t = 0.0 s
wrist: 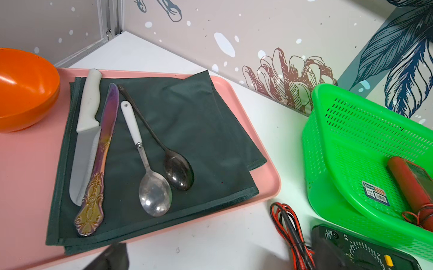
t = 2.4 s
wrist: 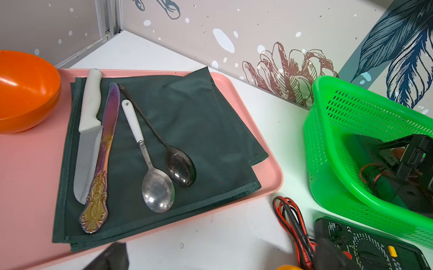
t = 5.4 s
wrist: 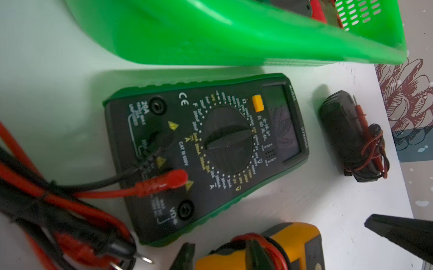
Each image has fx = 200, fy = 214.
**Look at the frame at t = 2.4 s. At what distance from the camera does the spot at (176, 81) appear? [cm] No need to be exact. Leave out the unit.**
37

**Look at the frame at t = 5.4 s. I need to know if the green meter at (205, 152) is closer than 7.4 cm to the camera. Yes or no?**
no

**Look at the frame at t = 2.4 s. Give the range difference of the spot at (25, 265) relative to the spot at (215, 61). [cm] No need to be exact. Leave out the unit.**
-32

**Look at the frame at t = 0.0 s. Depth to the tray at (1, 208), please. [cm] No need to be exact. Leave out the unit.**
20

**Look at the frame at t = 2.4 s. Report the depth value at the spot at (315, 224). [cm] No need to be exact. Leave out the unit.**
29

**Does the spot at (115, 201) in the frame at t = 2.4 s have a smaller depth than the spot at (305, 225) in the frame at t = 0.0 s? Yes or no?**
yes

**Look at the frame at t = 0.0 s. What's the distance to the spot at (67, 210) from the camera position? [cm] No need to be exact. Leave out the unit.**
21

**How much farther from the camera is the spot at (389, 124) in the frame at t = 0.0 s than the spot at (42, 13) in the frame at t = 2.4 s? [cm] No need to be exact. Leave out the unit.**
6

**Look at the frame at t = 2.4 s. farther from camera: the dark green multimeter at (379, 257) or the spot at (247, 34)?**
spot at (247, 34)

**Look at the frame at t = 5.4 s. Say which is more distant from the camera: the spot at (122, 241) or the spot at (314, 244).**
spot at (314, 244)

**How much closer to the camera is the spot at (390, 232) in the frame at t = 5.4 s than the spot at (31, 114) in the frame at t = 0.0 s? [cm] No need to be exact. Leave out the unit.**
8

